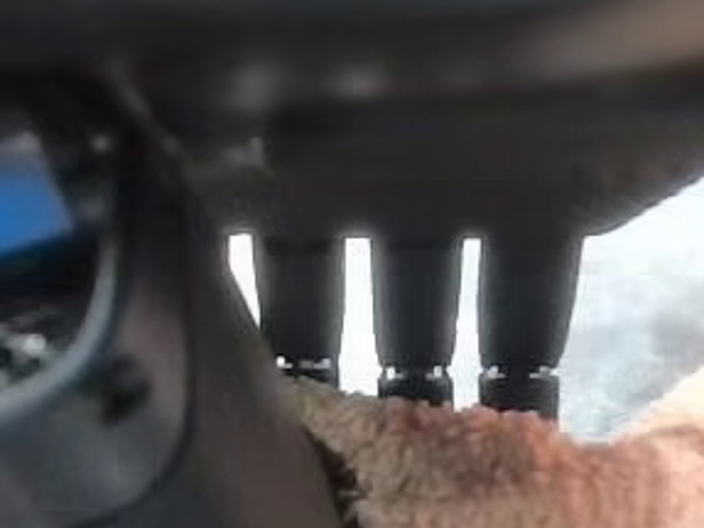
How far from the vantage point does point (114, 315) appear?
5.2 centimetres

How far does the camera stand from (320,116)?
0.194 feet

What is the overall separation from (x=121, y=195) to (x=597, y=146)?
3.6 cm

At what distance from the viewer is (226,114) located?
0.195 ft

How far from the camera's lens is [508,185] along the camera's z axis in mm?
67

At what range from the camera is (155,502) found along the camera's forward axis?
0.182ft

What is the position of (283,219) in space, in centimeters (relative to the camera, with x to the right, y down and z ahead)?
(-0.6, -0.4, 7.3)

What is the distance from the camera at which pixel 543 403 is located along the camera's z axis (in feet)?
0.39

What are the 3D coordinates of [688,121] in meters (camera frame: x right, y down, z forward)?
(0.025, -0.010, 0.060)

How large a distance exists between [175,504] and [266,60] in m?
0.03

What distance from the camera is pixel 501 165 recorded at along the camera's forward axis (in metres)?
0.06

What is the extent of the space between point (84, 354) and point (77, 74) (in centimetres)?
2.0

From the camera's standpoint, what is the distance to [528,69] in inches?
2.18

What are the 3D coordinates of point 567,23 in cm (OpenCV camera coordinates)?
(1.4, -1.5, 5.3)

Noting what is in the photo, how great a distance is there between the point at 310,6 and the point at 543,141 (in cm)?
2.0

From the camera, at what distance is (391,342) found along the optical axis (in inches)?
4.72

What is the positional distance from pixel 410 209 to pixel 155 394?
3.1 cm
